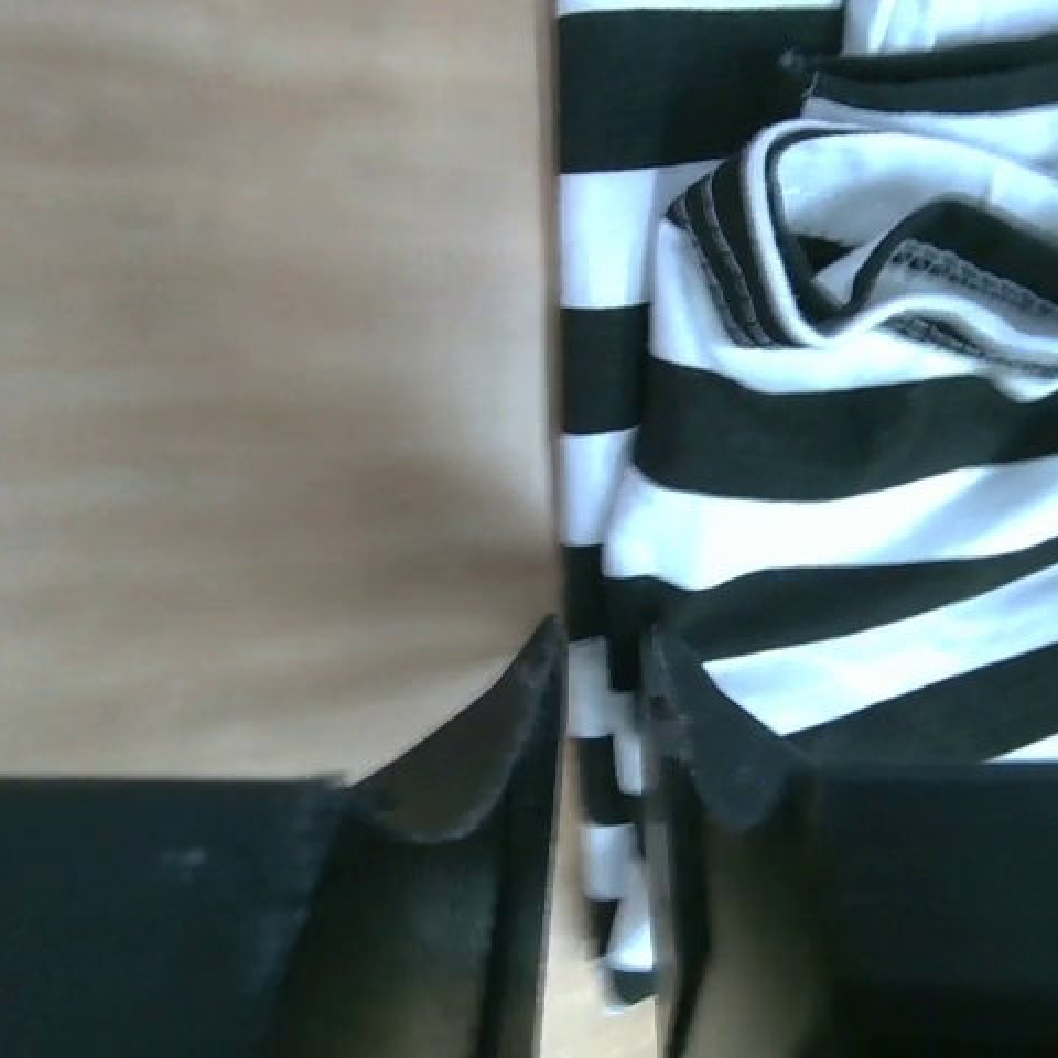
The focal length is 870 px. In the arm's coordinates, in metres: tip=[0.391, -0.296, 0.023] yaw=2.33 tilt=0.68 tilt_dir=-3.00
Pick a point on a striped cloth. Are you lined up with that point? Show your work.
Striped cloth: at (979, 303)
Where the gripper would land, going straight down: (593, 626)
Gap right in the picture ≈ 0.062 m
Gap up in the picture ≈ 0.055 m
Picture right, in the arm's axes = (cos(yaw), sin(yaw)) = (cos(2.33), sin(2.33)) = (-0.688, 0.725)
Picture up, in the arm's axes = (-sin(yaw), cos(yaw)) = (-0.725, -0.688)
Move = gap right · picture right + gap up · picture up = 0.062 · (-0.688, 0.725) + 0.055 · (-0.725, -0.688) = (-0.083, 0.007) m
Target = tip + move = (0.391, -0.296) + (-0.083, 0.007) = (0.308, -0.289) m
Distance to move = √((-0.083)² + 0.007²) = 0.083 m
Lined up (within 0.02 m)? 0.083 ≥ 0.02, so no
